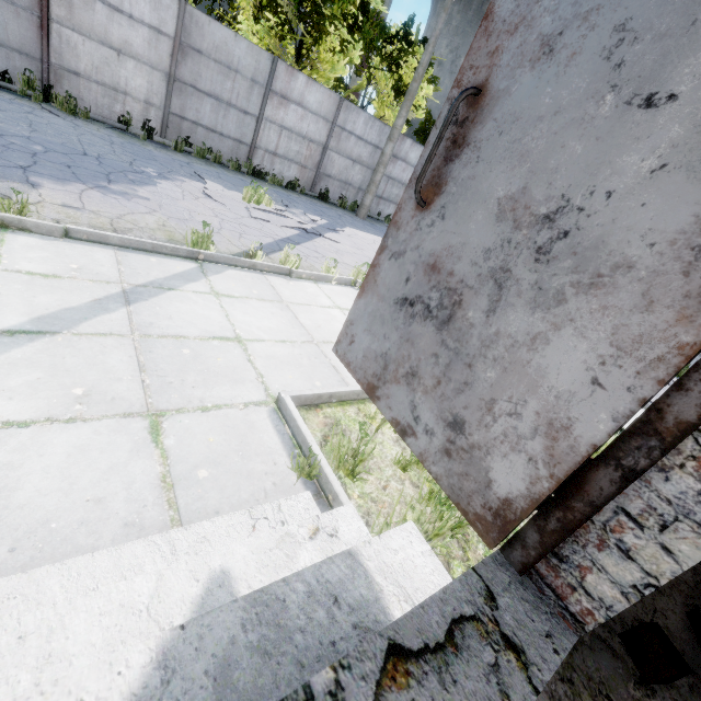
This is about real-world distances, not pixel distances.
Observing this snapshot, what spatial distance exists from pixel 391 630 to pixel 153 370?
2.78 meters

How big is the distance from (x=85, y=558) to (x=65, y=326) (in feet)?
7.36

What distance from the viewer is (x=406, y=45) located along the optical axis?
1856cm

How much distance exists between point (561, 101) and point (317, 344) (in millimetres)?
3629

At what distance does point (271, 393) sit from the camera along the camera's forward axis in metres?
3.32

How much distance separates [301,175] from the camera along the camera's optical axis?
14.6 metres

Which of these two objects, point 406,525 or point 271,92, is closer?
point 406,525

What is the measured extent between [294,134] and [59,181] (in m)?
10.1

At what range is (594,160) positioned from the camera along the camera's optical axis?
3.28 feet

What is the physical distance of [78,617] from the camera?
1.12 meters

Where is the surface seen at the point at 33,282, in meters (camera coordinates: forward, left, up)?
(3.28, 2.97, 0.64)

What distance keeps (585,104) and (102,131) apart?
12.2m

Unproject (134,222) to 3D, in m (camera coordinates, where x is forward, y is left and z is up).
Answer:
(5.31, 3.28, 1.93)

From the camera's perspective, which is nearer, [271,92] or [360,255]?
[360,255]

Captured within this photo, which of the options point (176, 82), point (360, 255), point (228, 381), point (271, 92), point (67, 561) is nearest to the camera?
point (67, 561)

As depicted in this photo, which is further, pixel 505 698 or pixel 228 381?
pixel 228 381

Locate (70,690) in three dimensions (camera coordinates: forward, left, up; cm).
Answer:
(79, 63, -77)

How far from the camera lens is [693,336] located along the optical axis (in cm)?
84

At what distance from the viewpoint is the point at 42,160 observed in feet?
19.4

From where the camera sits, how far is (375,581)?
128 cm

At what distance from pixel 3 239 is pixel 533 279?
16.3 ft

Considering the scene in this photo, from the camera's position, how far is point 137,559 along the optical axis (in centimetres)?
156

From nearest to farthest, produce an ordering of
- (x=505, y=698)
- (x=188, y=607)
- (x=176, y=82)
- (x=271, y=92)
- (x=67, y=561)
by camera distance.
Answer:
(x=505, y=698) → (x=188, y=607) → (x=67, y=561) → (x=176, y=82) → (x=271, y=92)
